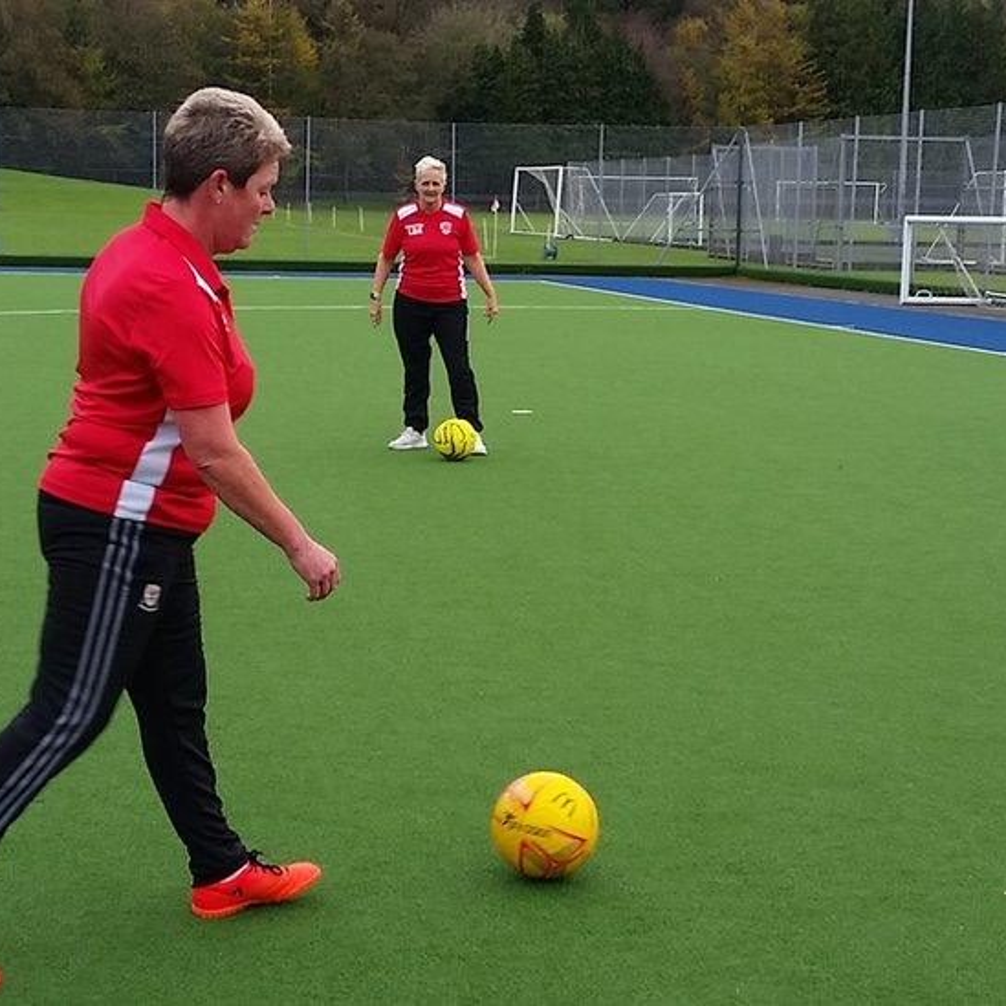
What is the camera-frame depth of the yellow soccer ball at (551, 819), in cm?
489.5
